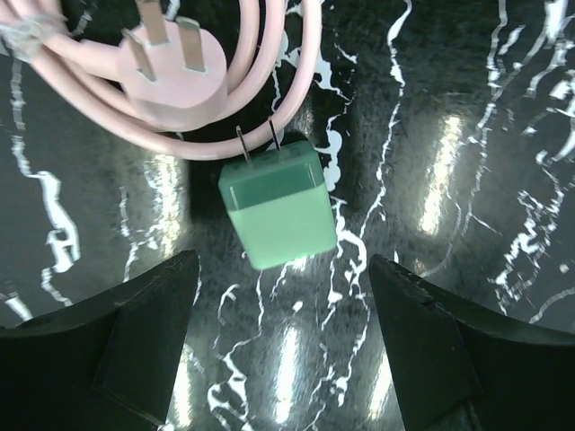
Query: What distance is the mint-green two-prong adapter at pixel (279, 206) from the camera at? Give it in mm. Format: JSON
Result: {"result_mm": 139}
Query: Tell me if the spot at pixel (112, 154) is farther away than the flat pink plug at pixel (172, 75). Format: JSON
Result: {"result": true}
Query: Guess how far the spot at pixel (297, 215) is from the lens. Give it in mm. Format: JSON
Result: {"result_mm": 142}
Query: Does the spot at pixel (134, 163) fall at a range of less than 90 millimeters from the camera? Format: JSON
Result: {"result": false}
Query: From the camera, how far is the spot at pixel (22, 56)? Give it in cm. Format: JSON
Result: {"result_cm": 12}
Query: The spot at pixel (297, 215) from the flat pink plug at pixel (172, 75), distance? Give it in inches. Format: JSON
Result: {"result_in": 3}
